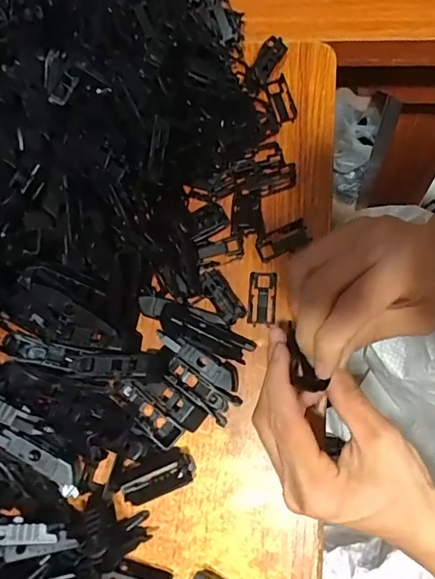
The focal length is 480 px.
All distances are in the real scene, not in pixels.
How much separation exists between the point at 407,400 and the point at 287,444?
0.321 m

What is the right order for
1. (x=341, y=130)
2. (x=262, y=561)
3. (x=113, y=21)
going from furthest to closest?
(x=341, y=130) > (x=113, y=21) > (x=262, y=561)

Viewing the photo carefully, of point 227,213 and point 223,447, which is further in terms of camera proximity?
point 227,213

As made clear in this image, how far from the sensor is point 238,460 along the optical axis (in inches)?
12.90

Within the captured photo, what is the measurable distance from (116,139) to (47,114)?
6.2cm

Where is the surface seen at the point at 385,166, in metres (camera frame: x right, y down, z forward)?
(0.215, -0.156, 0.594)

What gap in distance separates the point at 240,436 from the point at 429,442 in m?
0.213

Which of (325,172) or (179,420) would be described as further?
(325,172)

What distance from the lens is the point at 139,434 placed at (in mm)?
327

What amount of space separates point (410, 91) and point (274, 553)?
1.413 feet

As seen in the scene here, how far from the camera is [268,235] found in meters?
0.356

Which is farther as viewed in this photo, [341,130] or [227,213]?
[341,130]

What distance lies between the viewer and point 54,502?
1.050ft

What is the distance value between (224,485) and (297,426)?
0.394 ft

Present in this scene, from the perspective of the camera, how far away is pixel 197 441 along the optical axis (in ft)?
1.097

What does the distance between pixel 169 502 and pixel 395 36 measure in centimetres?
39.9

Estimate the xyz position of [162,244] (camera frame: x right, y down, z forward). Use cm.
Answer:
(-3.9, -3.2, 35.0)

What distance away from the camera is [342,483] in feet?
0.737

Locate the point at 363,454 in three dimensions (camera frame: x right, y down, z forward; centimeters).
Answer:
(7.4, 8.4, 23.3)

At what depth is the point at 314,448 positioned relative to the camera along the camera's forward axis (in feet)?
0.750

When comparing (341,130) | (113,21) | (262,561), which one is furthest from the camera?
(341,130)

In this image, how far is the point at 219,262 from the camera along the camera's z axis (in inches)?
14.17

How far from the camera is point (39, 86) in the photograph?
34.9 cm
